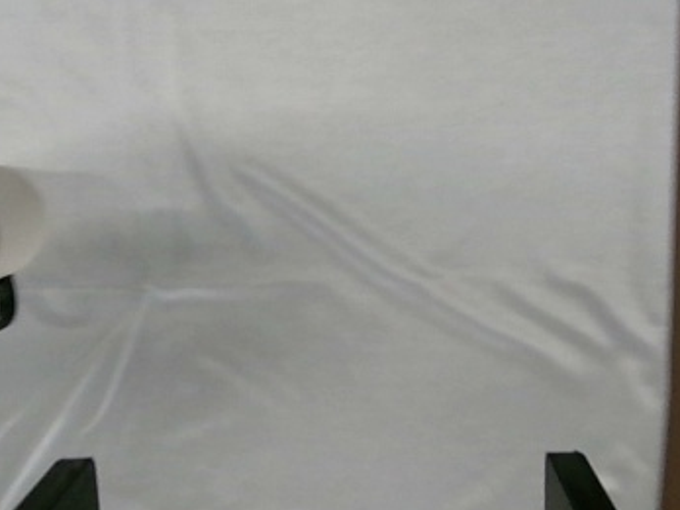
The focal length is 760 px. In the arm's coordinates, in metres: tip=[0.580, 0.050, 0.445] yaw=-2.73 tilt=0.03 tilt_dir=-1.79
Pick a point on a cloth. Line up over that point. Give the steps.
Cloth: pixel (334, 69)
Going straight down, the gripper lands at: (345, 227)
Offset right in the picture ≈ -0.006 m
Offset up in the picture ≈ 0.109 m
Picture right, in the arm's axes = (cos(yaw), sin(yaw)) = (cos(-2.73), sin(-2.73)) = (-0.916, -0.400)
Picture up, in the arm's axes = (-sin(yaw), cos(yaw)) = (0.400, -0.916)
Move = offset right * picture right + offset up * picture up = -0.006 * (-0.916, -0.400) + 0.109 * (0.400, -0.916) = (0.049, -0.097) m
Target = tip + move = (0.580, 0.050) + (0.049, -0.097) = (0.629, -0.047) m
Distance to move = sqrt(0.049^2 + (-0.097)^2) = 0.109 m
Lined up to begin with (within 0.02 m)? 0.109 >= 0.02, so no
